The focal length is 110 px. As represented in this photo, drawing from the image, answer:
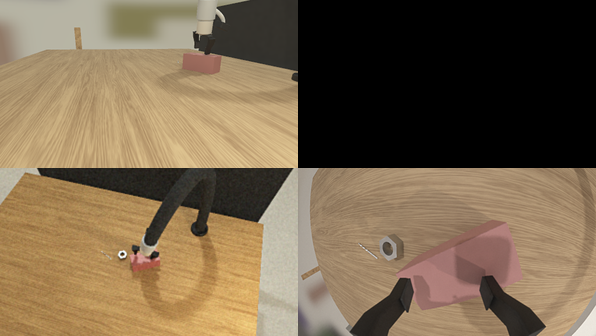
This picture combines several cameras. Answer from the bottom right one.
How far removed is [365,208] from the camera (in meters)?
0.175

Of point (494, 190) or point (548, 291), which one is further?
point (548, 291)

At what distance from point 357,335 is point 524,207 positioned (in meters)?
0.218

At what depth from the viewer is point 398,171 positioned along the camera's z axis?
14.1cm

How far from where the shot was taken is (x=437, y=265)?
0.355 ft

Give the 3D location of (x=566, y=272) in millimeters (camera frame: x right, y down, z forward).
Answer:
(251, 44, 134)

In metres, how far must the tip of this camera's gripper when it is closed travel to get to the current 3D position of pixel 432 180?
0.143

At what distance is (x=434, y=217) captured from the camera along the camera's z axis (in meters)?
0.157

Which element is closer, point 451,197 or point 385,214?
point 451,197

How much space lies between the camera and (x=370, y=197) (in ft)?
0.543

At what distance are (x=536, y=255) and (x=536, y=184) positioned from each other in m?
0.115

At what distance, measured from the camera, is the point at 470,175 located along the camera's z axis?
5.03 inches

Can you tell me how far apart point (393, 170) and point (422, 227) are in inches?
4.79

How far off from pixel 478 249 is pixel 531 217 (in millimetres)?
116

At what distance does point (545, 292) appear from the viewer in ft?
0.515

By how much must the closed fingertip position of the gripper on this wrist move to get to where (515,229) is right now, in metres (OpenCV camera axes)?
(0.100, -0.063, 0.041)

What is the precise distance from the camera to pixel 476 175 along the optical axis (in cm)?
12.6

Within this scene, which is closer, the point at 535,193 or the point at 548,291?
the point at 535,193

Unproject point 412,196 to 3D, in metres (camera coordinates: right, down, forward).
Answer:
(-0.053, -0.087, 0.153)

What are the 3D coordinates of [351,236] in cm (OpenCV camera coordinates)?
(-24.7, -4.0, 20.8)

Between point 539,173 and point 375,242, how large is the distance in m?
0.325

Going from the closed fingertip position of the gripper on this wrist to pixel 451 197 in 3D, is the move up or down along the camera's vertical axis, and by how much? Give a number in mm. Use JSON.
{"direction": "up", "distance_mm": 108}

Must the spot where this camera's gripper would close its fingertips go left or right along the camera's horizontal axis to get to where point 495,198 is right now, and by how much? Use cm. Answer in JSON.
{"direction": "right", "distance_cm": 6.8}

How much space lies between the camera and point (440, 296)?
0.395 ft

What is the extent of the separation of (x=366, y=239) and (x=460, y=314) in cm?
25.9
